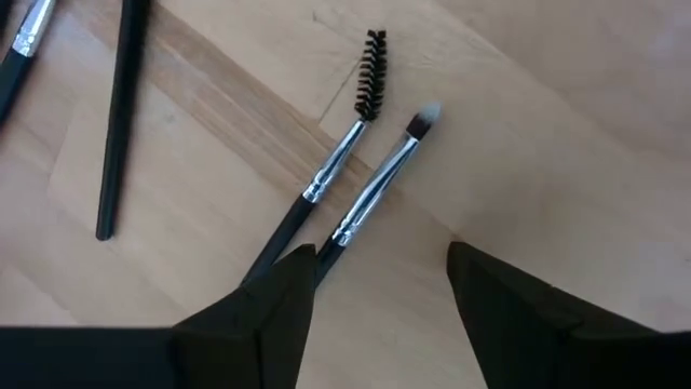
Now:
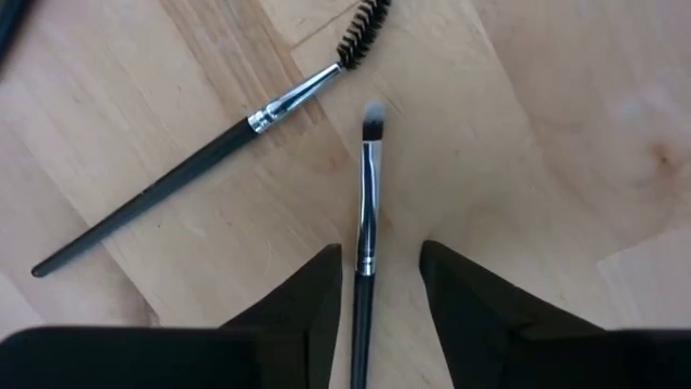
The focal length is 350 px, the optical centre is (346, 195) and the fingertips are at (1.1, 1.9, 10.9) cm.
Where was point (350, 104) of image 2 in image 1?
[384, 148]
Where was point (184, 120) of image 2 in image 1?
[254, 214]
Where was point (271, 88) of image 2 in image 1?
[312, 161]
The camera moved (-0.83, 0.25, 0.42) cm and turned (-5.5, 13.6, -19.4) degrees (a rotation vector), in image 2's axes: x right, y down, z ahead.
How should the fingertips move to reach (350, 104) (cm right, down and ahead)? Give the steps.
Same point in image 1: (384, 148)
Lens distortion: small
Corrected for the turn = (384, 148) rotated by (5.5, -13.6, 19.4) degrees = (321, 115)
Parallax in x = 321 - 350 = -29 px
Pixels from centre = 321 - 346 = -25 px
Depth = (focal length * move right - pixels from centre * move ahead) / parallax = (350 * (-0.83) - (-25) * 0.42) / (-29) = (-290.5 - (-10.5)) / (-29) = -280 / (-29) = 9.7 cm
Right of the camera = (x - centre x) * depth / focal length = (350 - 346) * 9.7 / 350 = 0.1 cm
Down from the camera = (y - centre y) * depth / focal length = (104 - 195) * 9.7 / 350 = -2.5 cm
Offset = (right, down, depth) - fingertips = (0.1, -2.5, 9.7) - (1.1, 1.9, 10.9) = (-1.0, -4.4, -1.2) cm
Between the fingers? no
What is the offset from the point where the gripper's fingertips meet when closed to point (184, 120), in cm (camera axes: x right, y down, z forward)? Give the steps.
Same point in image 1: (254, 214)
Lens distortion: small
Corrected for the turn = (254, 214) rotated by (5.5, -13.6, 19.4) degrees = (163, 131)
Parallax in x = 163 - 184 = -21 px
Pixels from centre = 163 - 346 = -183 px
Depth = (focal length * move right - pixels from centre * move ahead) / parallax = (350 * (-0.83) - (-183) * 0.42) / (-21) = (-290.5 - (-76.86)) / (-21) = -213.64 / (-21) = 10.2 cm
Right of the camera = (x - centre x) * depth / focal length = (184 - 346) * 10.2 / 350 = -4.7 cm
Down from the camera = (y - centre y) * depth / focal length = (120 - 195) * 10.2 / 350 = -2.2 cm
Offset = (right, down, depth) - fingertips = (-4.7, -2.2, 10.2) - (1.1, 1.9, 10.9) = (-5.8, -4.1, -0.7) cm
Between the fingers? no
